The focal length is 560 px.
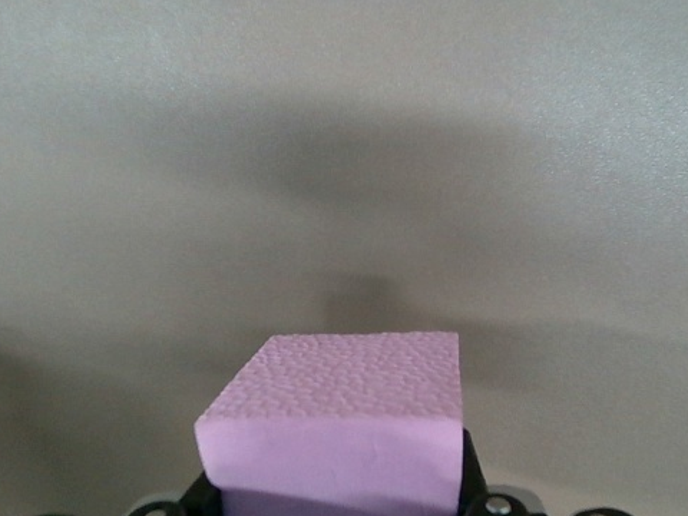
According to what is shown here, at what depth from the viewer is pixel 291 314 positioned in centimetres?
26.0

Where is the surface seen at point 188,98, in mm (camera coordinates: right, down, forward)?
(-69, -72, 253)

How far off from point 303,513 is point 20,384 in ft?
0.828

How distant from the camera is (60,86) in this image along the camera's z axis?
27.0cm

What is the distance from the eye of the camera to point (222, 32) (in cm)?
24.2

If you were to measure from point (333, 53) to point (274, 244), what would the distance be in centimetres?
8.7

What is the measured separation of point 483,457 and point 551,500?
0.115 ft

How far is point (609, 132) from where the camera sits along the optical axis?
0.674 ft

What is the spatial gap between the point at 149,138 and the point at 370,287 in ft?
0.405

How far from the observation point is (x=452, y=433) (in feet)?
0.384

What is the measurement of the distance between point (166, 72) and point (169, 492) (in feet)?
0.698

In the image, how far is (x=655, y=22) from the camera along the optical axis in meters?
0.194

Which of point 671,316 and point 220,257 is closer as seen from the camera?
point 671,316

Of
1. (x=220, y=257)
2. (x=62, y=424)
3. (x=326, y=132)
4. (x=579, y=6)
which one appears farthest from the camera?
(x=62, y=424)

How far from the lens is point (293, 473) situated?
123 mm

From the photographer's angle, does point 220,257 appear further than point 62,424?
No

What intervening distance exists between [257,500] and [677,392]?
0.181 metres

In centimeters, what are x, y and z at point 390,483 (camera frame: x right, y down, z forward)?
(1.0, 4.9, 12.1)

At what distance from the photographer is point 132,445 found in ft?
0.988

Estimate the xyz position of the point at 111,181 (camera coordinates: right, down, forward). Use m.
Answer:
(-0.111, -0.037, 0.273)

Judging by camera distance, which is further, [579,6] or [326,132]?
[326,132]

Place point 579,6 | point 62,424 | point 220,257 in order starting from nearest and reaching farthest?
point 579,6, point 220,257, point 62,424

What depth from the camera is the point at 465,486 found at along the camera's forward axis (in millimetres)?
124
